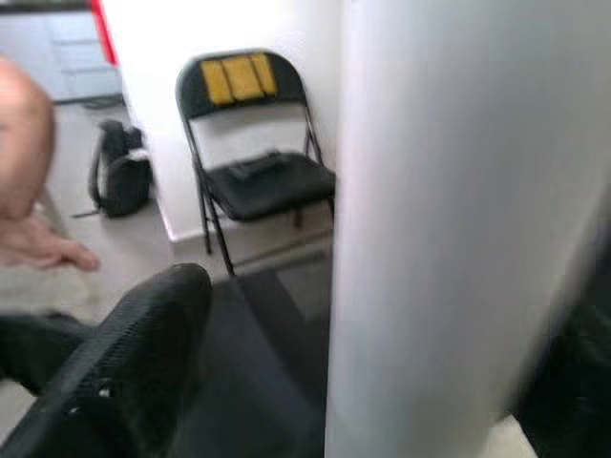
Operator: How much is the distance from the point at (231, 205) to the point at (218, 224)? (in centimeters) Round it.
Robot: 11
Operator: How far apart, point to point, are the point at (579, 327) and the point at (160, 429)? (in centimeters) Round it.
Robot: 8
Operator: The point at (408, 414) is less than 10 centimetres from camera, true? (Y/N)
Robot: Y
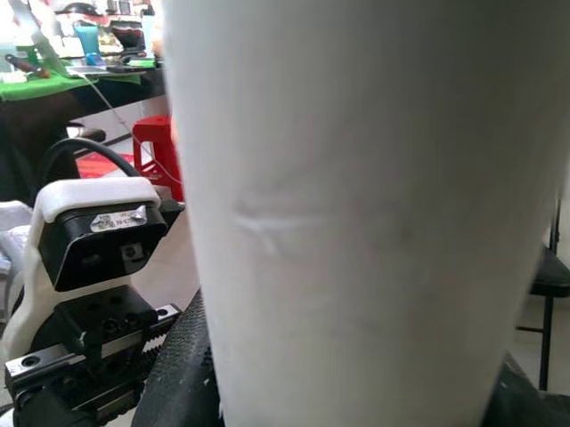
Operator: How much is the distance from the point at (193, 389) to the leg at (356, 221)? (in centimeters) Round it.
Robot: 4
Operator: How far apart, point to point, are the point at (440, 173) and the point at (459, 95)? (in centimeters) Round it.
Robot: 1
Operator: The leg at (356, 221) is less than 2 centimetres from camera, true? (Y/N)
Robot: N
